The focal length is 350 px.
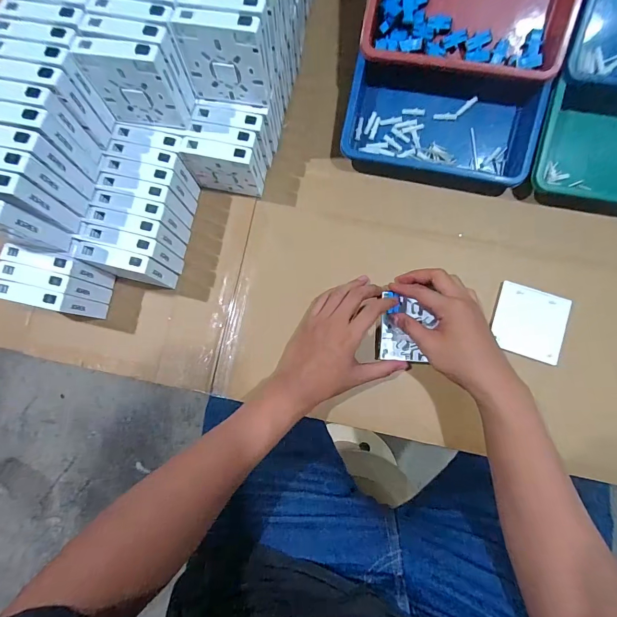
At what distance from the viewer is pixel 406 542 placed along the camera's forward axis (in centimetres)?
38.0

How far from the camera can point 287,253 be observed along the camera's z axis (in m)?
0.490

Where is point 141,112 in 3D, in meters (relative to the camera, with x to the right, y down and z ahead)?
(-0.193, -0.226, 0.403)

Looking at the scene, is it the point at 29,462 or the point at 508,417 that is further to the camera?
the point at 29,462

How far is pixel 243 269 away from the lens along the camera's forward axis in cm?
48.0

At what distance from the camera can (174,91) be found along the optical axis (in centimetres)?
37.3

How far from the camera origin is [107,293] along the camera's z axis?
0.466 metres

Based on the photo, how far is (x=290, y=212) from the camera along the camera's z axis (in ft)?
1.603

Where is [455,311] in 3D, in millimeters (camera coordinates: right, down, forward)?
(157, 3, 372)

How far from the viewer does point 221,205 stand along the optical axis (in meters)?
0.489

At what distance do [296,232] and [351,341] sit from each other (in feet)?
0.598

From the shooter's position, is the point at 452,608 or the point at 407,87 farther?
the point at 407,87

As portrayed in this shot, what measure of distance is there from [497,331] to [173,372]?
42.5 centimetres

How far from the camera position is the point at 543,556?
12.60 inches

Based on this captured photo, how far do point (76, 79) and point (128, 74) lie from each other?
54mm

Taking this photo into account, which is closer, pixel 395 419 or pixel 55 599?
pixel 55 599

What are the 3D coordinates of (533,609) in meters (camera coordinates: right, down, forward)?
(0.212, 0.283, 0.328)

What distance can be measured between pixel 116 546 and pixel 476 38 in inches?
26.06

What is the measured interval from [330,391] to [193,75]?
39.1 centimetres

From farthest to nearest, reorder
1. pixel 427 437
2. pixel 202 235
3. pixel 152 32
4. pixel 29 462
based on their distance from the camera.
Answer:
pixel 29 462 → pixel 202 235 → pixel 427 437 → pixel 152 32

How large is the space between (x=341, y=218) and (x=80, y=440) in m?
1.194

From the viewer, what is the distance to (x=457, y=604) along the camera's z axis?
34.1 cm

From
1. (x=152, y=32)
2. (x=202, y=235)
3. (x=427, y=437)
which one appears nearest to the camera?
(x=152, y=32)
